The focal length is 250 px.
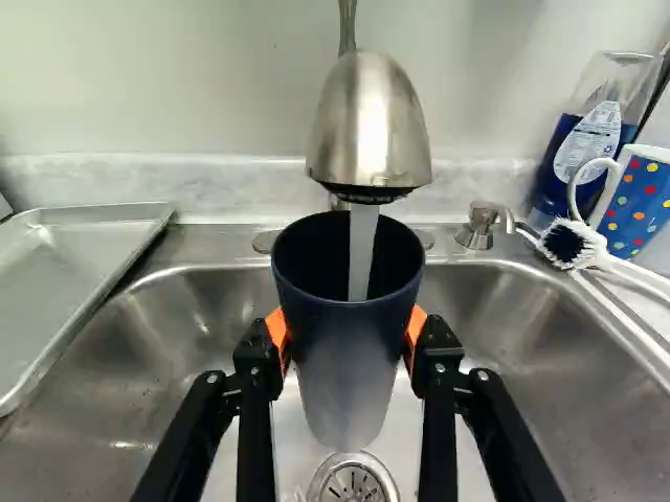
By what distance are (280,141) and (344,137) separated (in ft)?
1.09

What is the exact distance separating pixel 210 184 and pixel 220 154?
0.05 m

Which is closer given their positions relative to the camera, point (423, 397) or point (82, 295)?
point (423, 397)

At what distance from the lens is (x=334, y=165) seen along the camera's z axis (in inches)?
3.57

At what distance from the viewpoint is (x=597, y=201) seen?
334mm

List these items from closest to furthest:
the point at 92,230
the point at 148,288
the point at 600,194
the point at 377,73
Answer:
the point at 377,73
the point at 148,288
the point at 600,194
the point at 92,230

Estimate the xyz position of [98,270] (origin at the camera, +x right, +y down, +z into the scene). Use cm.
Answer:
(-28.8, 1.2, 28.9)

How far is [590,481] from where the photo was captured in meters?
0.26

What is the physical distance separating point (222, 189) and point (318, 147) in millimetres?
346

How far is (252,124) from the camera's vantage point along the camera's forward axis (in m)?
0.36

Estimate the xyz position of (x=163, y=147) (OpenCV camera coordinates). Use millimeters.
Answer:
(-270, -168, 371)

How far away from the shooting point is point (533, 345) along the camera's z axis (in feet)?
1.13

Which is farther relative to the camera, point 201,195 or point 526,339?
point 201,195

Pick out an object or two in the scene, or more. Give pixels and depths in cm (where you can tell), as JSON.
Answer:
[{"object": "dark blue cup", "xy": [345, 360]}, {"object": "metal tray", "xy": [77, 261], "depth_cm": 31.2}, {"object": "sink walls", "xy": [534, 325], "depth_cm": 33.9}, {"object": "brush", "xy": [570, 242], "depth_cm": 31.2}, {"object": "metal faucet", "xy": [370, 126], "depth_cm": 9.0}, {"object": "dotted blue cup", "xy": [635, 204]}]

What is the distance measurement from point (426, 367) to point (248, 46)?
0.40 m

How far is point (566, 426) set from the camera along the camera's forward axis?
0.30m

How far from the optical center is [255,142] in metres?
0.38

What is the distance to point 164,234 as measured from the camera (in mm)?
367
